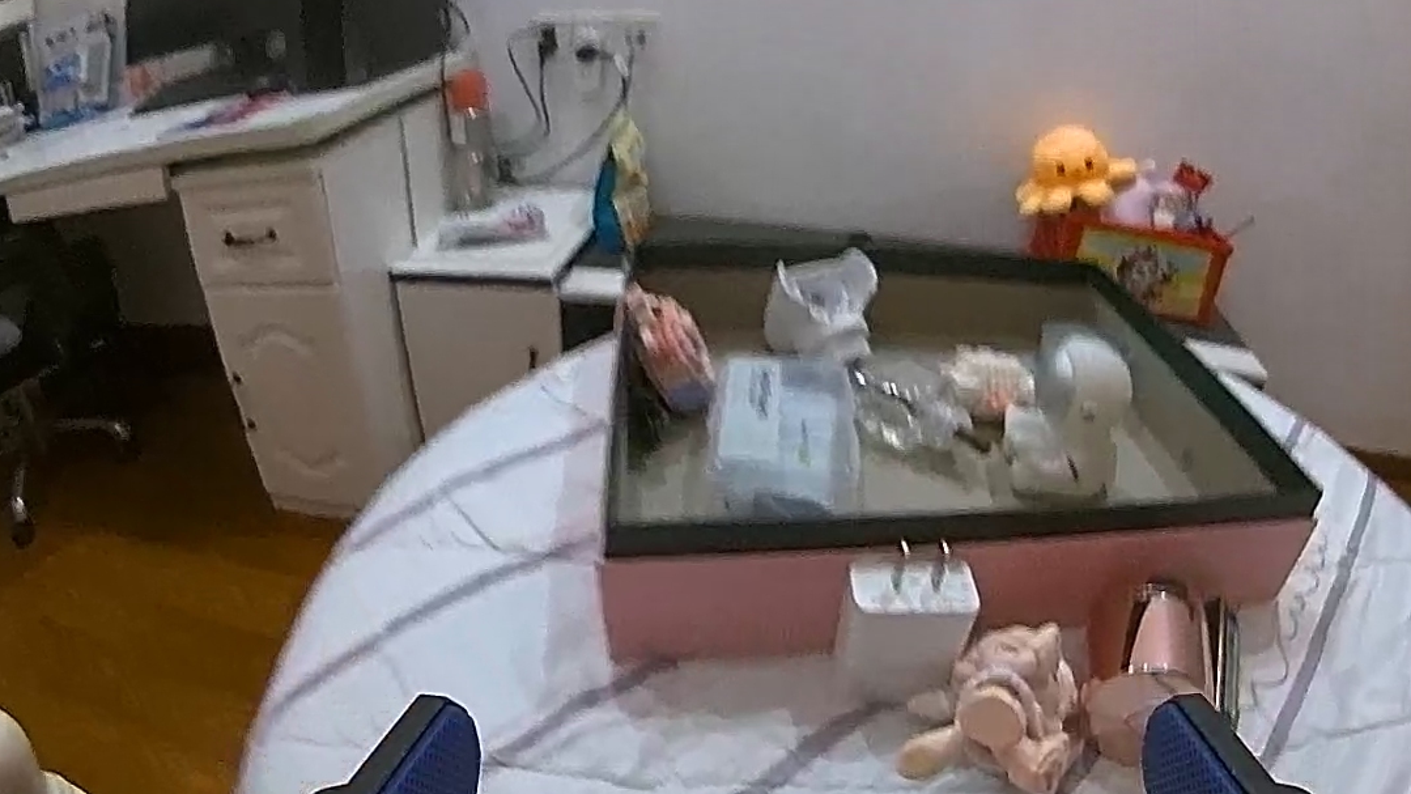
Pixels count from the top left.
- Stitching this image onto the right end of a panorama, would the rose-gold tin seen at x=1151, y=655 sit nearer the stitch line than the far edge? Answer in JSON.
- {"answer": "no"}
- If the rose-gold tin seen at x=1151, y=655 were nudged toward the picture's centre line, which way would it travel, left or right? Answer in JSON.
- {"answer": "left"}
